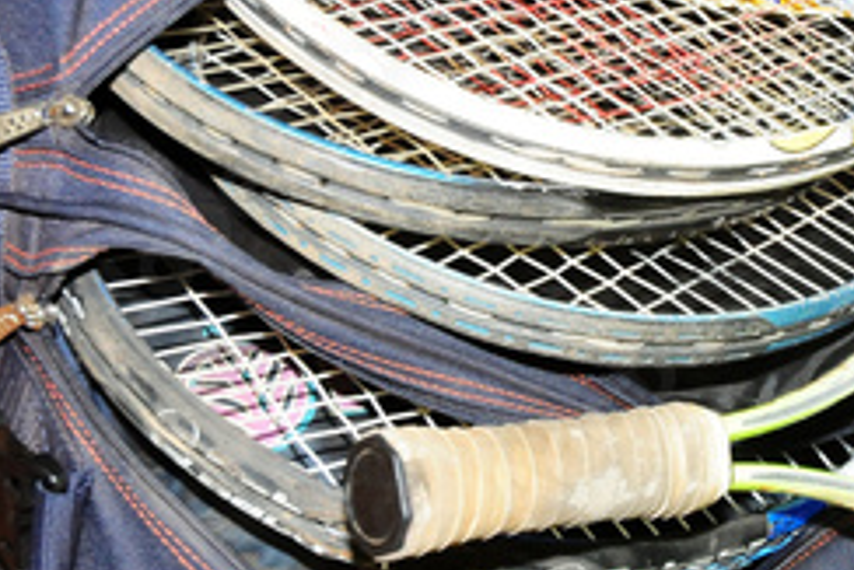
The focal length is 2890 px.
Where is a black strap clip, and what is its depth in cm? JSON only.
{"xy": [1, 494], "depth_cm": 111.1}
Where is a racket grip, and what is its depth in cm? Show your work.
Position in the image: (530, 477)
Endpoints: (348, 501), (726, 452)
Span in pixels = sqrt((726 - 348)^2 + (501 - 452)^2) = 381 px
True span: about 14.3 cm
Distance = focal length * true span / span in pixels = 2890 * 14.3 / 381 = 108.5 cm
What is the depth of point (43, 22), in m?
1.08
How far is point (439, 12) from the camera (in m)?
1.20
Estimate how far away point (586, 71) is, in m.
1.23
